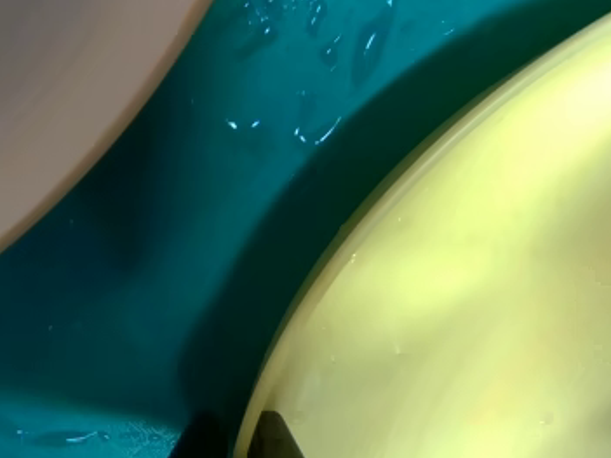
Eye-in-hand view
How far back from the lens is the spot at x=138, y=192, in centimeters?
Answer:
It's roughly 8.2 centimeters from the lens.
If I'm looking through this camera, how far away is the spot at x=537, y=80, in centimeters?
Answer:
It's about 9.0 centimeters away.
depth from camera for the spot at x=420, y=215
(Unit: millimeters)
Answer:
The spot at x=420, y=215 sits about 91 millimeters away.
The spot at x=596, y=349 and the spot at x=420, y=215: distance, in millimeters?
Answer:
Close to 48 millimeters.
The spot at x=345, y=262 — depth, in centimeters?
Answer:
It's roughly 9.0 centimeters from the lens.
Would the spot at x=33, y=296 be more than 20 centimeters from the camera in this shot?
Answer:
nope
